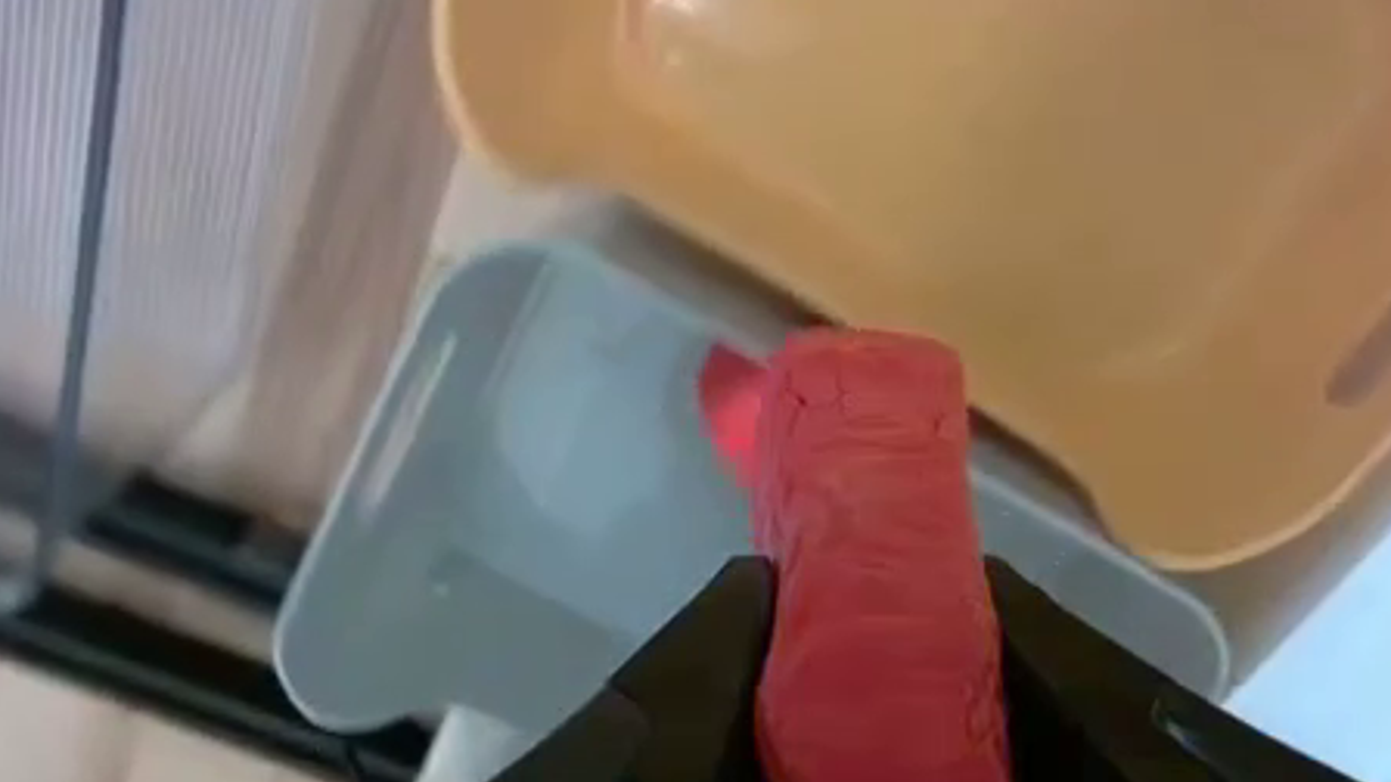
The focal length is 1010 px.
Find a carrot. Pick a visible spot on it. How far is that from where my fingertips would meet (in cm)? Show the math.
Where the fingertips would meet: at (864, 611), depth ≈ 11.0 cm
Carrot: at (883, 612), depth ≈ 8.3 cm
Ahead = object depth − fingertip depth = 8.3 − 11.0 = -2.7 cm
Right of the fingertips ≈ -0.1 cm
Down from the fingertips ≈ -0.4 cm
Distance = √(ahead² + right² + down²) = √((-2.7)² + (-0.1)² + (-0.4)²) = 2.7 cm
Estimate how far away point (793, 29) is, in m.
0.252
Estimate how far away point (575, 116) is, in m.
0.232
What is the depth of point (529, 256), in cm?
20.6
